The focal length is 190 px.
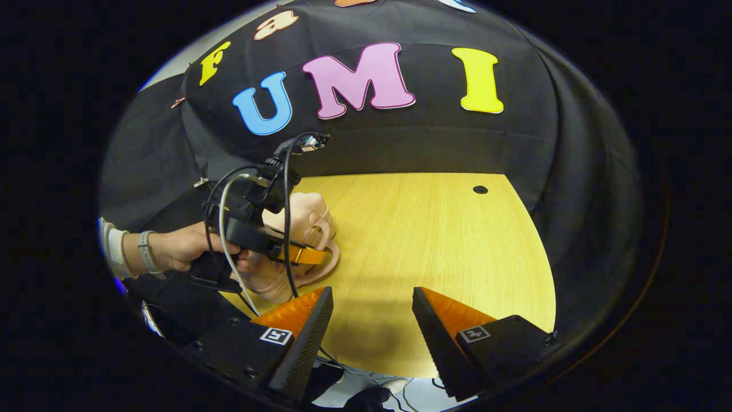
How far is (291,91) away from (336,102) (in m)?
0.199

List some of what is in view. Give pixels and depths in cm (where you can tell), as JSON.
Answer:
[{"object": "wooden table", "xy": [446, 240], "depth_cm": 42.4}, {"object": "cables", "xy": [222, 208]}]

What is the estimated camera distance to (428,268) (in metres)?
0.371

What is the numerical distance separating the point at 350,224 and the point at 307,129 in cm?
47.0

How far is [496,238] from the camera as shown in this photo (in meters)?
0.380

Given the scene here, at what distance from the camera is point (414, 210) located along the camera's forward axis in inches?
21.64

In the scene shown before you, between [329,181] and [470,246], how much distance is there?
66.8 cm

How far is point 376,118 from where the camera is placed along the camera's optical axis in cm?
56.7

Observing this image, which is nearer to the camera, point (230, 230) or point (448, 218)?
point (230, 230)

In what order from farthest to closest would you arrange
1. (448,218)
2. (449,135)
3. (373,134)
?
1. (373,134)
2. (449,135)
3. (448,218)

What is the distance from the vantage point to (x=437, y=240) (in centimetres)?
43.3

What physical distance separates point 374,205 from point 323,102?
47.2cm

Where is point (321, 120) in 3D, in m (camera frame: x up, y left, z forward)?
(0.394, 0.176, 0.607)

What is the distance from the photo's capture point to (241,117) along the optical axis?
57.9 cm

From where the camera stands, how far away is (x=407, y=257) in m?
0.412

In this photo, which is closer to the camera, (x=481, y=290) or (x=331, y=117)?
(x=481, y=290)

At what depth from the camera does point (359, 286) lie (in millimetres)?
370

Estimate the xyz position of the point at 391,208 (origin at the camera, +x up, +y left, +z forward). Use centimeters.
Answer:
(1.0, -7.8, 58.4)
